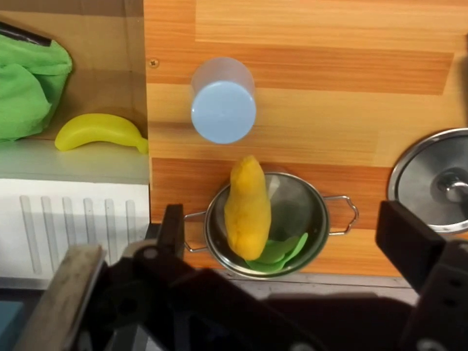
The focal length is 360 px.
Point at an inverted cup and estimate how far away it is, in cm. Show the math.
Location: (223, 111)
Edges: (192, 100), (254, 100)
Apparent size = 254 - 192 = 62 px
Real size ≈ 3.6 cm
Distance = focal length × real size / apparent size = 360 × 3.6 / 62 = 20.9 cm
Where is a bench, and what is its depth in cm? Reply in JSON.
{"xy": [349, 111], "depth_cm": 27.7}
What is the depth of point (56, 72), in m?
0.345
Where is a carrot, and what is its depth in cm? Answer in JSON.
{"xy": [247, 209], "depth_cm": 24.2}
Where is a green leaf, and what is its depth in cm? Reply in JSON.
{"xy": [278, 256], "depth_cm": 28.0}
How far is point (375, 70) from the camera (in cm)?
26.4
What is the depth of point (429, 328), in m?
0.073
